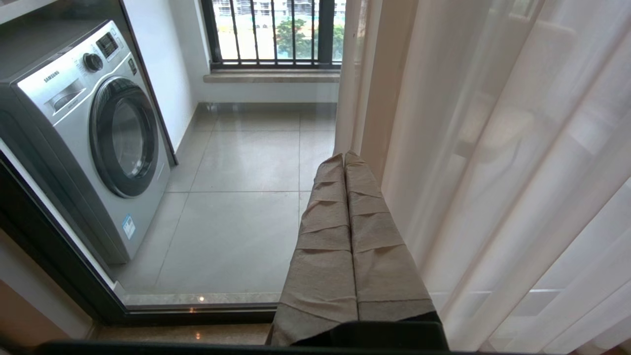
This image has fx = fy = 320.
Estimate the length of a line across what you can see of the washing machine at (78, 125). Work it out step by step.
Actual span ≈ 89.9 cm
Opposite edges: (39, 22), (129, 260)
Apparent span = √((129 - 39)² + (260 - 22)²) = 254 px
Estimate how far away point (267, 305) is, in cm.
116.9
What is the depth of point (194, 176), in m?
1.67
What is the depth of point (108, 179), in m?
1.09
